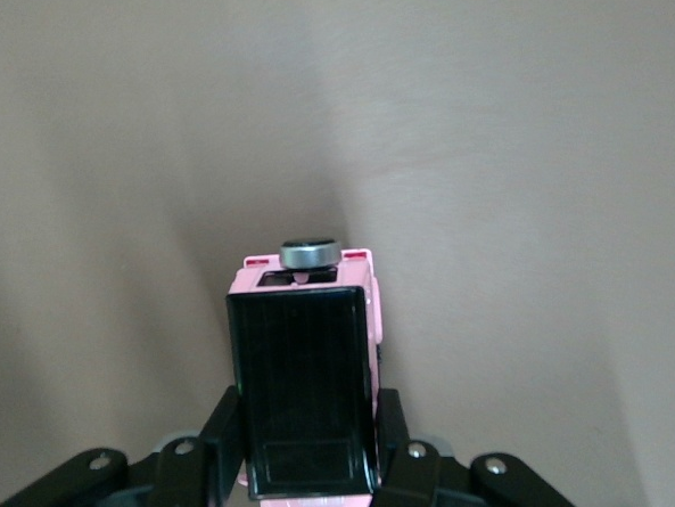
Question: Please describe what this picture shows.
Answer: The picture shows a pink object with a black front panel and a silver knob-like part on top, positioned between two black gripper arms against a plain greyish-beige surface.

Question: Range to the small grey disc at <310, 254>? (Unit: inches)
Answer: 6 in.

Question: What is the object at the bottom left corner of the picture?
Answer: It is a black jointed arm with visible screws, which appears to be part of the gripper.

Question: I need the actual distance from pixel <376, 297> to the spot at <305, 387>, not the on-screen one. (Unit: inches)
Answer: 3 in.

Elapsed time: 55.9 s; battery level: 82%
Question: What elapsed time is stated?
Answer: 55.9 seconds

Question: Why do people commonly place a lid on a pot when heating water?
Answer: A lid retains heat and steam, which helps the water boil sooner.

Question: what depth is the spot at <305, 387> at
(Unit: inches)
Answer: 5 in.

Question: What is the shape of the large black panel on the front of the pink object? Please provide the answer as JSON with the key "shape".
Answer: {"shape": "rectangle"}

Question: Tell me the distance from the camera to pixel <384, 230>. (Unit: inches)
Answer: 8 in.

